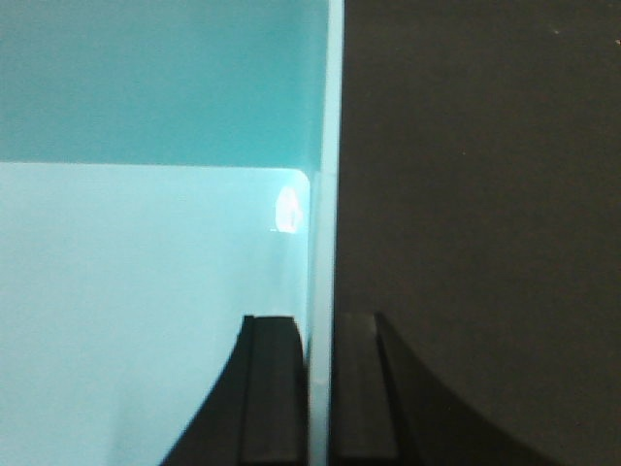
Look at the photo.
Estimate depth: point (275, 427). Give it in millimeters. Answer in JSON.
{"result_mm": 79}
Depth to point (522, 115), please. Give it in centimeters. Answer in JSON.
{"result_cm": 58.0}
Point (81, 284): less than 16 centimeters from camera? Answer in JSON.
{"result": false}
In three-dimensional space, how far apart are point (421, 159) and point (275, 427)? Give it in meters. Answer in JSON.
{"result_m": 0.493}
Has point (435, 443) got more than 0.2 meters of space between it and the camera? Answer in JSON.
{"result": false}
